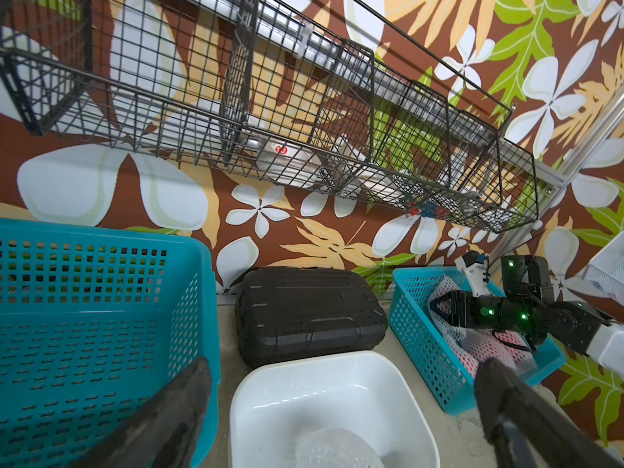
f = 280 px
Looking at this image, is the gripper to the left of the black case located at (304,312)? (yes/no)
No

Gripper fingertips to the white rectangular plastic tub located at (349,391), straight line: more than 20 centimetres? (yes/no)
Yes

